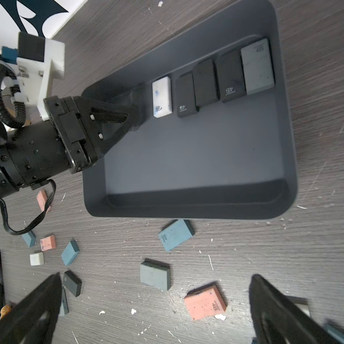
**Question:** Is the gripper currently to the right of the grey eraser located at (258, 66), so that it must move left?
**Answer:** no

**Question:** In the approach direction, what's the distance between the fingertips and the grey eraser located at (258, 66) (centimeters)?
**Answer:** Roughly 15.8cm.

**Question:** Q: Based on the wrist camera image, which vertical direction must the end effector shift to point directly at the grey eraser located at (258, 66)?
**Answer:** Camera frame says up.

